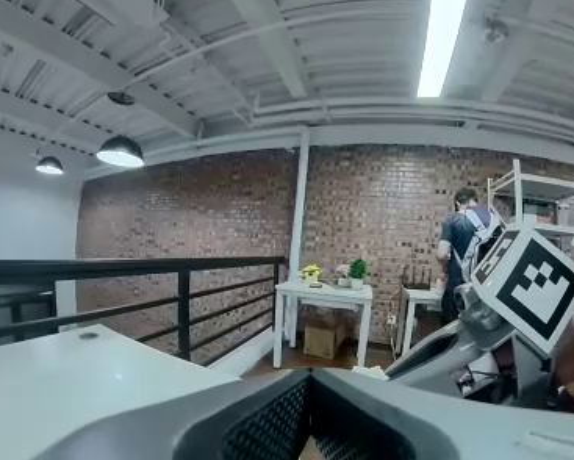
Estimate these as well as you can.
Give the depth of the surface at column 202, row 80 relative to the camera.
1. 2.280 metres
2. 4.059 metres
1. 2.280 metres
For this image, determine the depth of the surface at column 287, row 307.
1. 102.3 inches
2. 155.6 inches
1. 102.3 inches
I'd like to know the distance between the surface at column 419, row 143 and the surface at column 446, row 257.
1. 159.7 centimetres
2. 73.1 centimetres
1. 159.7 centimetres
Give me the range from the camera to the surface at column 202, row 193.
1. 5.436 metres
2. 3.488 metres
2. 3.488 metres
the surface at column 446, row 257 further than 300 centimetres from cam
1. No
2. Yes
1. No
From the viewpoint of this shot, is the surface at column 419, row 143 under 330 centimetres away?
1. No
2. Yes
2. Yes
